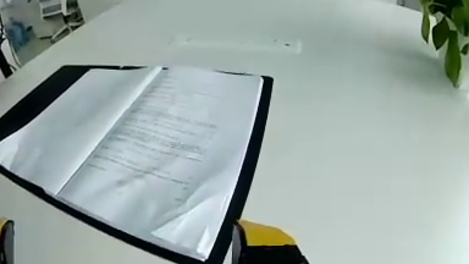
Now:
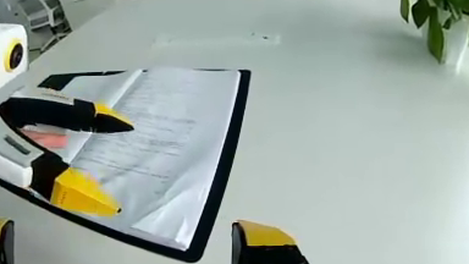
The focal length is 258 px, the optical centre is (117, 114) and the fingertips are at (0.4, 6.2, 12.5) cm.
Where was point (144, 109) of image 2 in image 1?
[165, 109]
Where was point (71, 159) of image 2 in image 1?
[86, 156]
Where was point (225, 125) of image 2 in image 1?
[247, 132]
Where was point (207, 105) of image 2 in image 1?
[229, 110]
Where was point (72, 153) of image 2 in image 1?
[87, 150]
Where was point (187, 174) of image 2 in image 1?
[209, 182]
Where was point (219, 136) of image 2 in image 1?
[241, 143]
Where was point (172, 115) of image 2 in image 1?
[194, 118]
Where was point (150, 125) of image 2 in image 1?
[171, 126]
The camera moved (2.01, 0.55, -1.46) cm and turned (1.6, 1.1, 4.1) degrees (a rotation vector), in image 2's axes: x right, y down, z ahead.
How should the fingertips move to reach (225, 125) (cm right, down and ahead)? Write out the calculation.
In image 1: (247, 132)
Lens distortion: too large to triangulate
Depth ≈ 30.6 cm
Right of the camera ≈ 13.6 cm
Down from the camera ≈ 1.4 cm
Offset = (right, down, depth) - fingertips = (13.6, 1.4, 30.6) - (0.4, 6.2, 12.5) = (13.2, -4.8, 18.1) cm
Would closing now pinch that exact spot? no
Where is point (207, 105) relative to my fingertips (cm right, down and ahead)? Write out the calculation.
In image 1: (229, 110)
Lens distortion: too large to triangulate
Depth ≈ 34.8 cm
Right of the camera ≈ 12.6 cm
Down from the camera ≈ -1.2 cm
Offset = (right, down, depth) - fingertips = (12.6, -1.2, 34.8) - (0.4, 6.2, 12.5) = (12.2, -7.4, 22.3) cm
Would closing now pinch that exact spot? no
